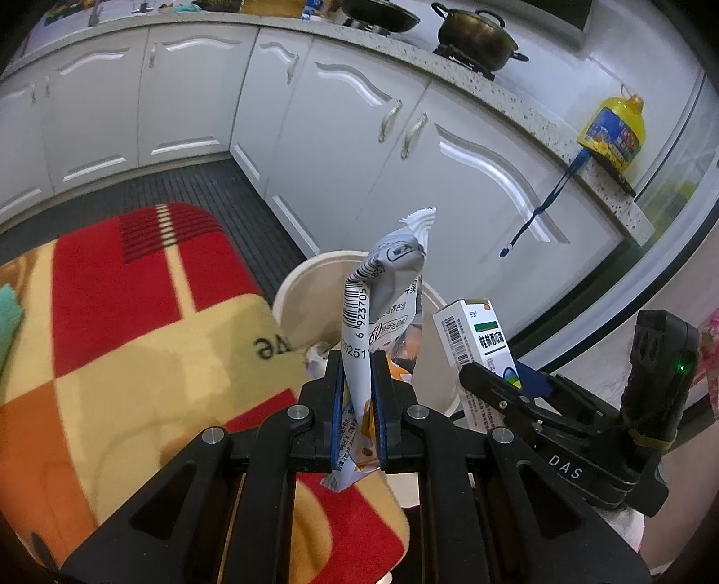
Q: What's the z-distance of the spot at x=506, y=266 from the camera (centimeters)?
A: 44.3 centimeters
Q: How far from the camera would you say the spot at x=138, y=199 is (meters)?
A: 0.830 meters
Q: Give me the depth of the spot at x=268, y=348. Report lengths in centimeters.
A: 19.6 centimeters
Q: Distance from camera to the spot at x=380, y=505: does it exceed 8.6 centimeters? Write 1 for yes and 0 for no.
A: 1
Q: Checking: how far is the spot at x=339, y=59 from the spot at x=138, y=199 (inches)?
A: 36.8 inches
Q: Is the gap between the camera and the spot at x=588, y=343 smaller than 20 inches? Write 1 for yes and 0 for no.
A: 1
